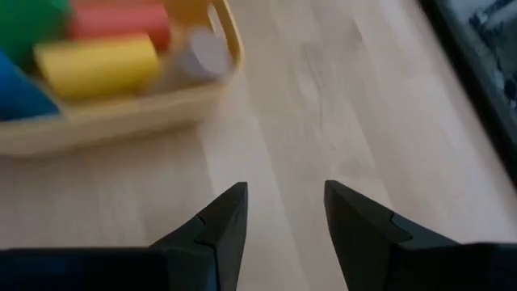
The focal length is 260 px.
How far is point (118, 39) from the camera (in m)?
0.16
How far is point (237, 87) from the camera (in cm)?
20.8
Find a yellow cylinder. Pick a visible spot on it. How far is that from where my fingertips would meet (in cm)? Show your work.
Where the fingertips would meet: at (285, 190), depth ≈ 10.9 cm
Yellow cylinder: at (95, 68), depth ≈ 15.2 cm
Forward = object depth - fingertip depth = 15.2 - 10.9 = 4.3 cm
Right of the fingertips ≈ -10.7 cm
Down from the fingertips ≈ -6.4 cm
Distance = √(forward² + right² + down²) = √(4.3² + (-10.7)² + (-6.4)²) = 13.2 cm
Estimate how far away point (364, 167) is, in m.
0.22
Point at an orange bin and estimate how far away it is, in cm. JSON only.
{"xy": [90, 124], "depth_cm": 12.6}
